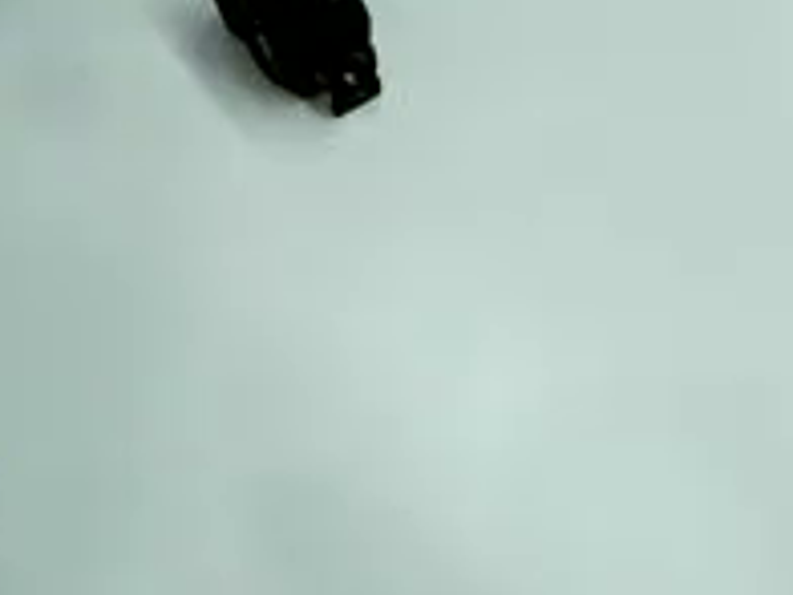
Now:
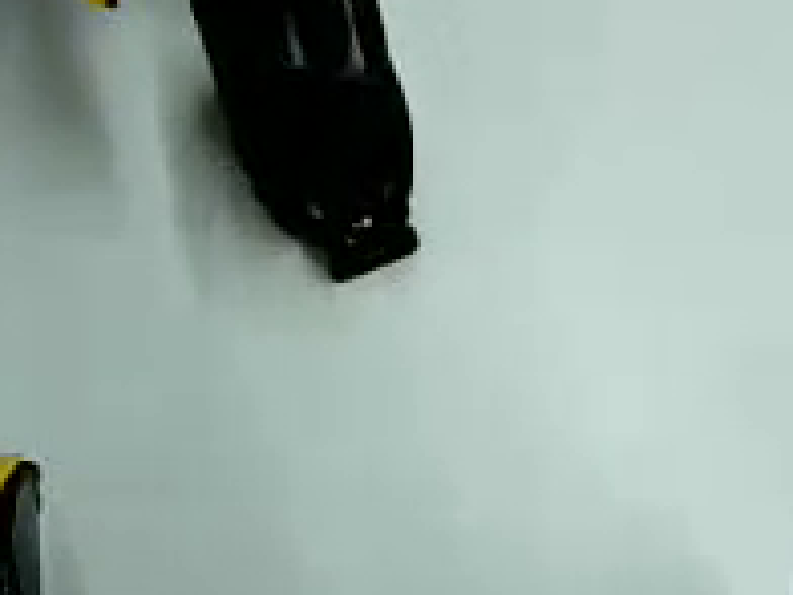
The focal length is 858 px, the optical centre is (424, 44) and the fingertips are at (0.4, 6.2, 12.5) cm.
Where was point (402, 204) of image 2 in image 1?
[372, 66]
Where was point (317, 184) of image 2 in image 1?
[321, 56]
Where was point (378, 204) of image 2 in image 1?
[357, 66]
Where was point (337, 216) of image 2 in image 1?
[333, 77]
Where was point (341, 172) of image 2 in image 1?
[336, 46]
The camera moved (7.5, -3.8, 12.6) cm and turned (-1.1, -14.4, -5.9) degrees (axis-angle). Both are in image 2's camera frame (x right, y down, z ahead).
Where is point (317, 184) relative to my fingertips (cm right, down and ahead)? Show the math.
Same point in image 1: (321, 56)
Lens distortion: small
Without the rotation = (321, 56) rotated by (1.1, 14.4, 5.9) degrees = (538, 40)
Disparity in x = 538 − 317 = 221 px
Pixels from centre = 538 − 424 = 114 px
Depth = (focal length × move right − pixels from centre × move ahead) ÷ disparity = (858 × 7.5 − 114 × 12.6) ÷ 221 = (6435 − 1436.4) ÷ 221 = 4998.6 ÷ 221 = 22.6 cm
Right of the camera = (x − centre x) × depth ÷ focal length = (317 − 424) × 22.6 ÷ 858 = -2.8 cm
Down from the camera = (y − centre y) × depth ÷ focal length = (184 − 44) × 22.6 ÷ 858 = 3.7 cm
Offset = (right, down, depth) − fingertips = (-2.8, 3.7, 22.6) − (0.4, 6.2, 12.5) = (-3.2, -2.5, 10.1) cm
Would the fingertips close on that exact spot? no
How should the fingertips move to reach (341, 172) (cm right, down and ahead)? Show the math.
Same point in image 1: (336, 46)
Lens distortion: small
Without the rotation = (336, 46) rotated by (1.1, 14.4, 5.9) degrees = (554, 32)
Disparity in x = 554 − 341 = 213 px
Pixels from centre = 554 − 424 = 130 px
Depth = (focal length × move right − pixels from centre × move ahead) ÷ disparity = (858 × 7.5 − 130 × 12.6) ÷ 213 = (6435 − 1638) ÷ 213 = 4797 ÷ 213 = 22.5 cm
Right of the camera = (x − centre x) × depth ÷ focal length = (341 − 424) × 22.5 ÷ 858 = -2.2 cm
Down from the camera = (y − centre y) × depth ÷ focal length = (172 − 44) × 22.5 ÷ 858 = 3.4 cm
Offset = (right, down, depth) − fingertips = (-2.2, 3.4, 22.5) − (0.4, 6.2, 12.5) = (-2.6, -2.8, 10.0) cm
Would the fingertips close on that exact spot? no
